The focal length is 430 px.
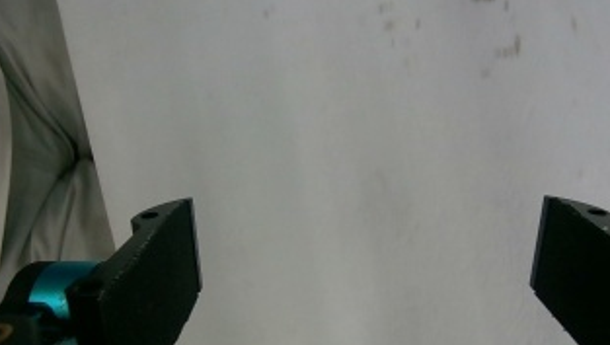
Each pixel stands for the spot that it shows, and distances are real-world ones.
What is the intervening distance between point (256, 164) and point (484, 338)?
15.3 cm

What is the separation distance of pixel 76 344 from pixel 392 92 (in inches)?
7.78

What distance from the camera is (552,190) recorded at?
0.21 m

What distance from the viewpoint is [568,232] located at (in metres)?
0.09

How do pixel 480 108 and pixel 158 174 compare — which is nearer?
pixel 480 108

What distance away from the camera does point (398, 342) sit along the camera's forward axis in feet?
0.72

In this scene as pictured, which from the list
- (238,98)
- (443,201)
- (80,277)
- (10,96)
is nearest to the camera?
(80,277)

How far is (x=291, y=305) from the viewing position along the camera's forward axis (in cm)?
23.0

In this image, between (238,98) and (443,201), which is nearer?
(443,201)

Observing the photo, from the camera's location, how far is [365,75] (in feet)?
0.76

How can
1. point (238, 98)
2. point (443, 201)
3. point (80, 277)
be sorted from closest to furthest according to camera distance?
point (80, 277)
point (443, 201)
point (238, 98)

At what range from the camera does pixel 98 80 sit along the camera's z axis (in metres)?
0.26

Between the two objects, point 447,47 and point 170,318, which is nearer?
point 170,318

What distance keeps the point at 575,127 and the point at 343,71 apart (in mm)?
125

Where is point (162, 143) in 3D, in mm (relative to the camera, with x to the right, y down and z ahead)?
(-81, -17, 248)

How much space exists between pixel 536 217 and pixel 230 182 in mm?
165

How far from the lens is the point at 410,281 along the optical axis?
221 millimetres

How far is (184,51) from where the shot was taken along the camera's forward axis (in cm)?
25.0

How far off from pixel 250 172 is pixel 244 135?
0.069 ft

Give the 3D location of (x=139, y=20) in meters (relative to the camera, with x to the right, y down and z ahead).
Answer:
(-0.097, -0.089, 0.256)

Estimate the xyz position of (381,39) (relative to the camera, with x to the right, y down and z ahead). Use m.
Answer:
(0.042, -0.072, 0.233)

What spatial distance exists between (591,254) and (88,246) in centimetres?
37.2

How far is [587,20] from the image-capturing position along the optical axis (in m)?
0.22
